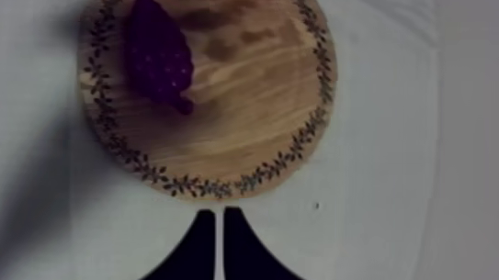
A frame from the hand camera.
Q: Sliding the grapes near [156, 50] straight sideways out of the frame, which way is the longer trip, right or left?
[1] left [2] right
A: 2
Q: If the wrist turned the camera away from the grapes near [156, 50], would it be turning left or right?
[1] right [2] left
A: 1
